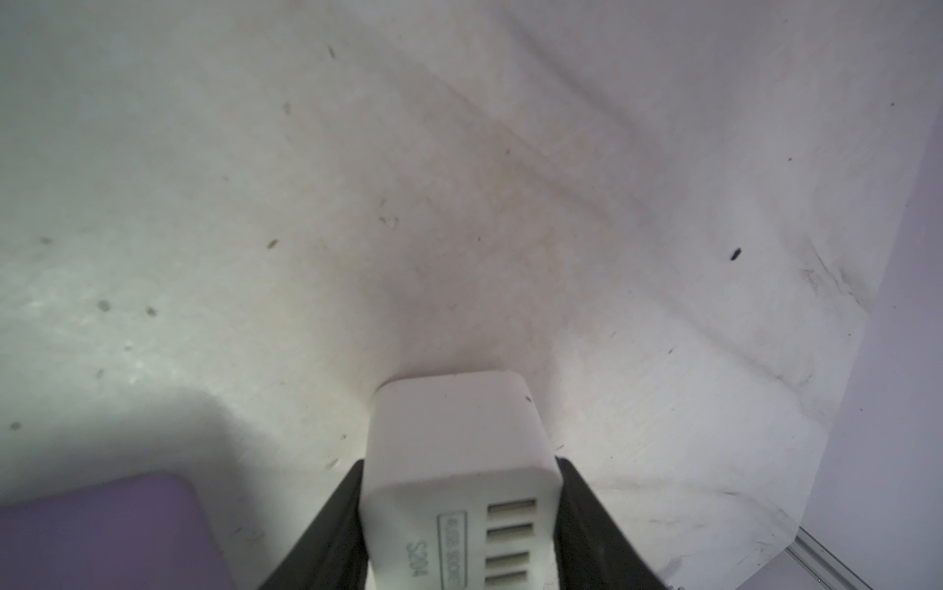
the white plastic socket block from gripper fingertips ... 2.6 cm
